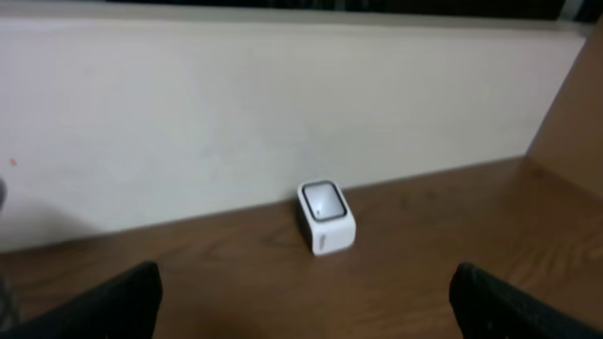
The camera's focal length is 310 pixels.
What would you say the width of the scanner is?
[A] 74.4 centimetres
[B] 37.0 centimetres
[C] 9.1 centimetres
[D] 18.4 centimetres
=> C
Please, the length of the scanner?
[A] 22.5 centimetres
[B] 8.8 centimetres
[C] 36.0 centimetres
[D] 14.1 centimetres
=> D
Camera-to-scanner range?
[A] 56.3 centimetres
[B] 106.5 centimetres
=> A
